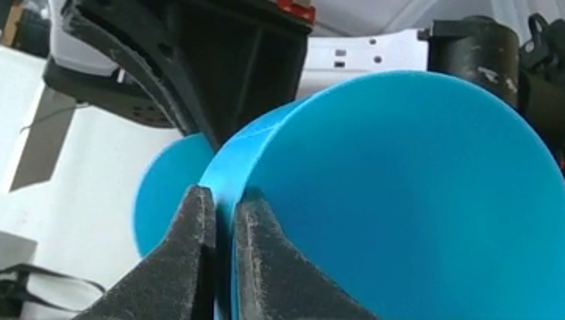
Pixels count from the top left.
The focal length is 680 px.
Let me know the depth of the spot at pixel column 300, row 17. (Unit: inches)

About 11.7 in.

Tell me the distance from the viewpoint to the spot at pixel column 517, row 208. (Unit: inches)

About 6.4 in from the camera.

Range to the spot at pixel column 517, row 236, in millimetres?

It's roughly 163 mm from the lens.

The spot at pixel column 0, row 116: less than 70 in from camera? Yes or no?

no

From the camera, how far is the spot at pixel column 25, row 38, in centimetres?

Close to 309.8 cm.

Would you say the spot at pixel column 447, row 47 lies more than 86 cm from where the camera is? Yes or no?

no

